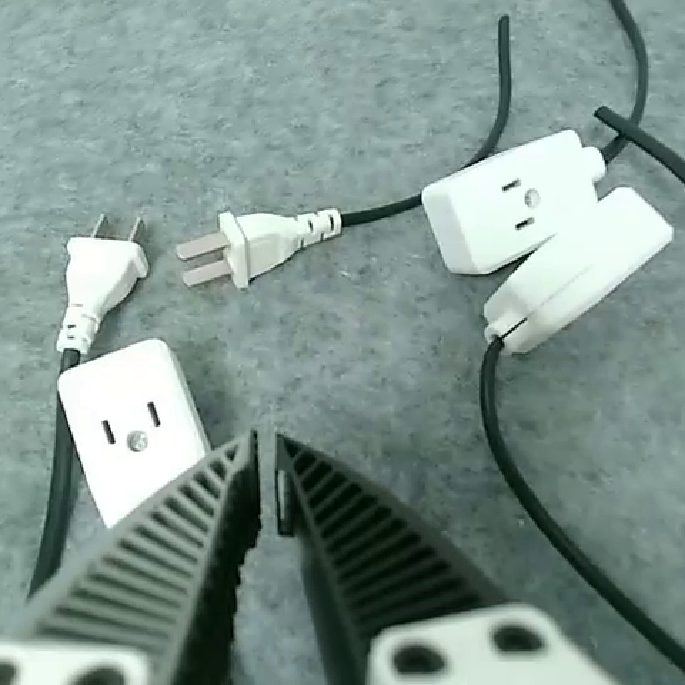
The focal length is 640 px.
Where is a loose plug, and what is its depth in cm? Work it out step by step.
Location: (249, 246)
Edge pixels: (257, 213), (259, 275)
Size in pixels = √((259 - 257)² + (275 - 213)²) = 62 px
Physical size ≈ 2.0 cm
Distance = focal length × physical size / size in pixels = 640 × 2.0 / 62 = 20.6 cm
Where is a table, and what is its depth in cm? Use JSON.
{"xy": [346, 370], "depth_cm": 19.4}
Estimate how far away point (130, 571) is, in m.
0.087
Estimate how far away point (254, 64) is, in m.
0.256
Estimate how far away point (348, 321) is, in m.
0.202
